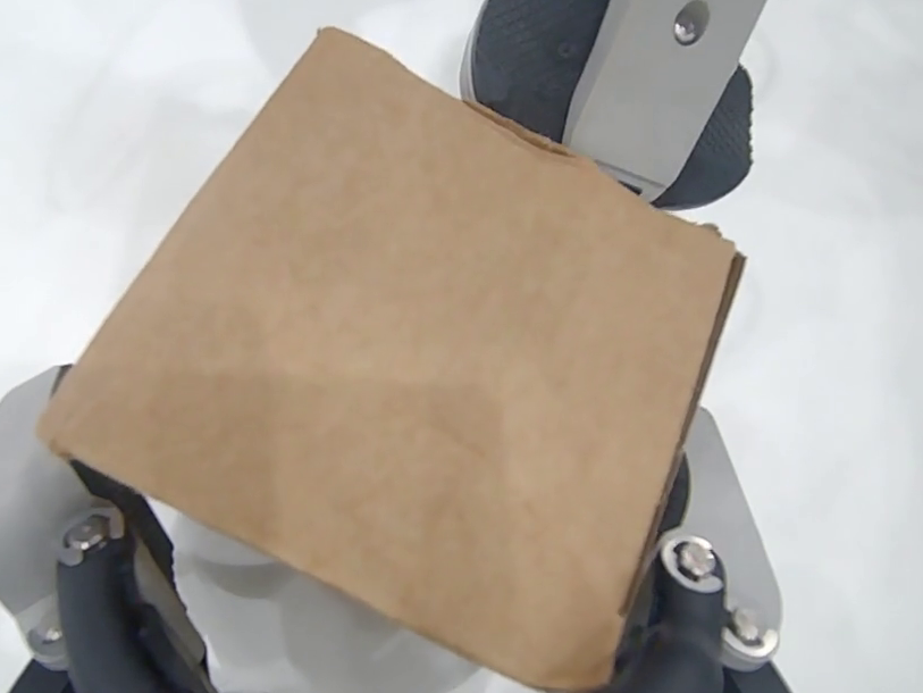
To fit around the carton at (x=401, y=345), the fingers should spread 0.081 m.
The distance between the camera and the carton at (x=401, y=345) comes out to 0.076 m.
